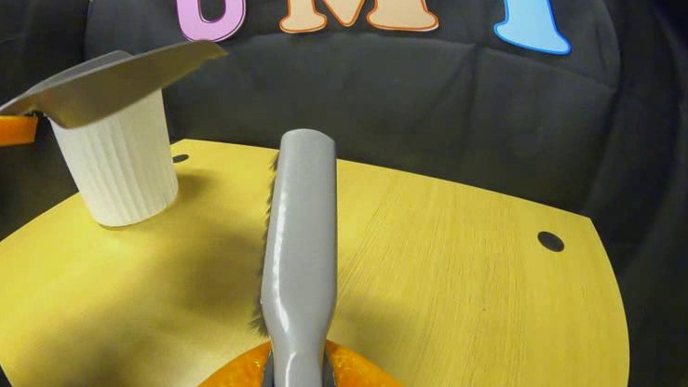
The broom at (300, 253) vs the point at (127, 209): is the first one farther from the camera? No.
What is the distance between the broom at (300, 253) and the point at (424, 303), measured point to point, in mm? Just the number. 220
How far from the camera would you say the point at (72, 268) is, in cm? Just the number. 30.0
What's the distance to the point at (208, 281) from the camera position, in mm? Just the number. 308
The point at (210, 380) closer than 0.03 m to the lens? No.
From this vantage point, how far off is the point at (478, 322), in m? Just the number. 0.268
